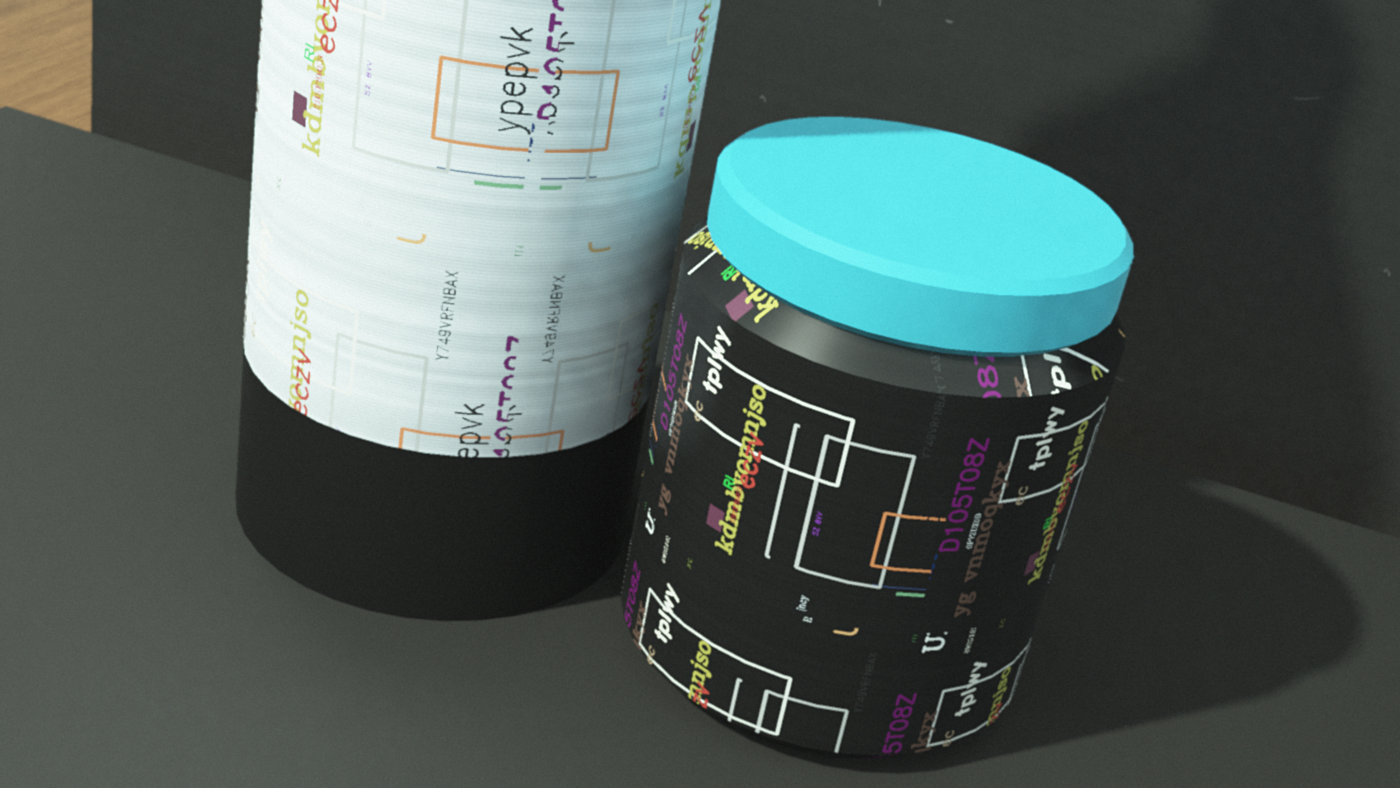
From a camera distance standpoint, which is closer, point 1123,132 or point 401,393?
point 401,393

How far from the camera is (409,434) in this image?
344mm

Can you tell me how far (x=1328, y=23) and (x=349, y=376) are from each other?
0.962 feet

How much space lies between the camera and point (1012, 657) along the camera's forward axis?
0.349 m

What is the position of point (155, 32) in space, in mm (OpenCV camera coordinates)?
(-187, -124, 607)

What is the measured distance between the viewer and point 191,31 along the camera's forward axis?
602 mm

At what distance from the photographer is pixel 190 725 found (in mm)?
324

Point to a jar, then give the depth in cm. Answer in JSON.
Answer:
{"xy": [870, 432], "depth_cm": 30.8}

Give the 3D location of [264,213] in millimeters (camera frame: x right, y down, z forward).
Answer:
(-85, -35, 345)

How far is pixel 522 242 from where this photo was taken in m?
0.327

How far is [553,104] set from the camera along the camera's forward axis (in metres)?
0.315

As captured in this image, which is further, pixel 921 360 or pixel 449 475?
pixel 449 475

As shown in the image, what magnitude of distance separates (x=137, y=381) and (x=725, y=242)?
0.180m

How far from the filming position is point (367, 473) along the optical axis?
0.349 meters

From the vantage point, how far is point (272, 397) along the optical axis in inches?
14.03

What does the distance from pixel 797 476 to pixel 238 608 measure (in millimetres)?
122

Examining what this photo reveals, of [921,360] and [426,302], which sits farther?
[426,302]

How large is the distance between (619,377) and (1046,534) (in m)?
0.091
